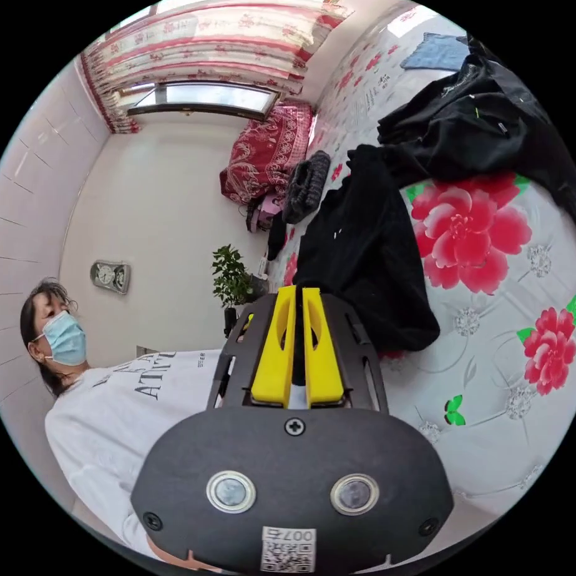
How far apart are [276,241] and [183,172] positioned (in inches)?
60.62

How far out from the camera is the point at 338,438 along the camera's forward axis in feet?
0.134

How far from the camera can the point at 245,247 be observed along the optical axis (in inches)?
74.02

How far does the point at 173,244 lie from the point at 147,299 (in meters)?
0.696

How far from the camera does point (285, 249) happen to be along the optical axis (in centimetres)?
127.1

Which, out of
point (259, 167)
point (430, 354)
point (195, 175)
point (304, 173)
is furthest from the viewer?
point (195, 175)

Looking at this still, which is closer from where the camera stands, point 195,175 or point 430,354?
point 430,354

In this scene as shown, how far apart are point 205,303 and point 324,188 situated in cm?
165.0

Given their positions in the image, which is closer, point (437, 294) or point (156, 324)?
point (437, 294)

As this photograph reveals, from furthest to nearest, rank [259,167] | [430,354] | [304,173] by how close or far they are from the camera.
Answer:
[259,167]
[304,173]
[430,354]

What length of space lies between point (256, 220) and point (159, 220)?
115.0 centimetres

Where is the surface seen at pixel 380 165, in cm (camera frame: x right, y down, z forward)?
(22.5, -29.8, 33.1)

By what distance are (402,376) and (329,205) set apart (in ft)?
2.019

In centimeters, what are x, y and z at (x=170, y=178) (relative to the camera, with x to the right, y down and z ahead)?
(-139.4, -130.3, 156.3)

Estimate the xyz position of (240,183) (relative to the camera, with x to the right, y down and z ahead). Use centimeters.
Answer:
(-43.3, -95.9, 141.2)

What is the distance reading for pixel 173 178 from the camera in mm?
1576

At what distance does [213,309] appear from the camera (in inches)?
72.62

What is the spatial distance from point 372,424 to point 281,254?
134.5 centimetres

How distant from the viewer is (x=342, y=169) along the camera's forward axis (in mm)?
615

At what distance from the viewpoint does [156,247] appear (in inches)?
63.50

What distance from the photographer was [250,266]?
189.9cm

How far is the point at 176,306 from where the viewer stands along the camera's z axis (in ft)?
5.693

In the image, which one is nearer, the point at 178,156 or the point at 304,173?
the point at 304,173
